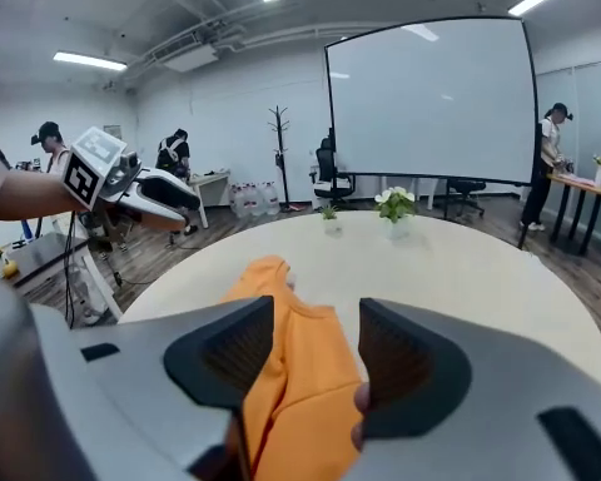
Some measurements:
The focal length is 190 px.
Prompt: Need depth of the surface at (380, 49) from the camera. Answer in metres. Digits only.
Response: 0.67

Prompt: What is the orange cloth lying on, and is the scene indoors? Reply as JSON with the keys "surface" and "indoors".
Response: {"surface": "table", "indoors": true}

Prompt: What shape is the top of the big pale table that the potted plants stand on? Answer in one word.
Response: Round

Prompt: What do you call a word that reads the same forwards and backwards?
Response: A palindrome

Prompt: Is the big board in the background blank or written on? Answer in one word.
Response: Blank

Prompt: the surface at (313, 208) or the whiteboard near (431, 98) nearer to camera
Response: whiteboard near (431, 98)

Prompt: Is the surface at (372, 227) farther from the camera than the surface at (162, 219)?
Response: Yes.

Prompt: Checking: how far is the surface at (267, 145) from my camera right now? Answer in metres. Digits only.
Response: 2.97

